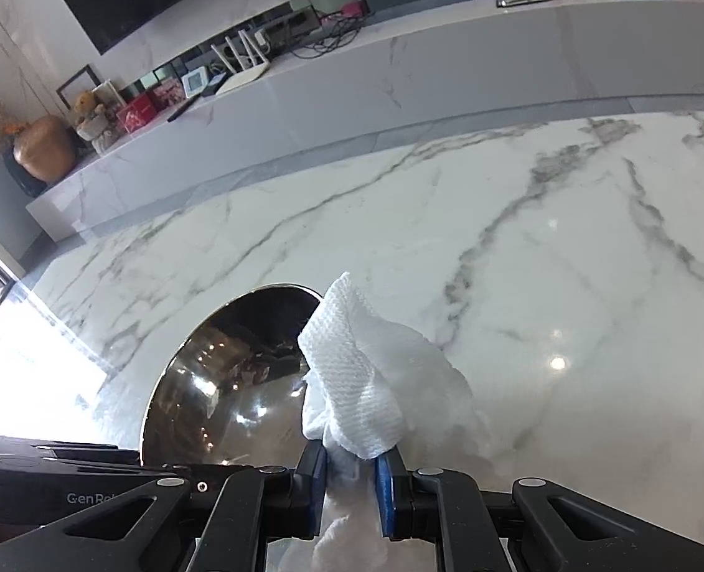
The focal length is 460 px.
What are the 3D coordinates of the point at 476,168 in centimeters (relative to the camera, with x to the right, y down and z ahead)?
(10.9, -10.5, 39.5)

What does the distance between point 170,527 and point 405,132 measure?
1.462 meters

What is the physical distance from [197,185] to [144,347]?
1510 mm

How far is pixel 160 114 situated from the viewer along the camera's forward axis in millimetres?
1779

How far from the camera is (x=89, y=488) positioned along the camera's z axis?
14.1 centimetres

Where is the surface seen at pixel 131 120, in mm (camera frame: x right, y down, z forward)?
(-949, -745, 1787)

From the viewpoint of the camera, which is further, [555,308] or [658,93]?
[658,93]

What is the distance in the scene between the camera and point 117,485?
0.151m

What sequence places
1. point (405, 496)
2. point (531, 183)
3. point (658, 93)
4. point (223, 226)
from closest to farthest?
point (405, 496)
point (531, 183)
point (223, 226)
point (658, 93)

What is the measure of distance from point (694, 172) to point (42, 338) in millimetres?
764

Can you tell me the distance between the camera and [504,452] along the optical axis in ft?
0.709

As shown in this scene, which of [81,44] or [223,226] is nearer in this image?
[223,226]

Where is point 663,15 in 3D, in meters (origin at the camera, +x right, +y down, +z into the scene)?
(0.832, -0.768, 0.895)

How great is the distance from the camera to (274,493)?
0.299 ft

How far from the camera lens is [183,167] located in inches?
68.13

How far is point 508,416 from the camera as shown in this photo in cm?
23.0

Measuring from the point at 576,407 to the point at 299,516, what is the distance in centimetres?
18.1

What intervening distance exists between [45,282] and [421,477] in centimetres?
81.8

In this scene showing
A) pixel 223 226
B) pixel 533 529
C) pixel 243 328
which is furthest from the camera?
pixel 223 226

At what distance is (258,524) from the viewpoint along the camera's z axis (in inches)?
2.70

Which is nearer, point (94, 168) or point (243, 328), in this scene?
point (243, 328)

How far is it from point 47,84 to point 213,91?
1075 millimetres

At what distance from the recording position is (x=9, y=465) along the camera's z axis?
12.8 centimetres
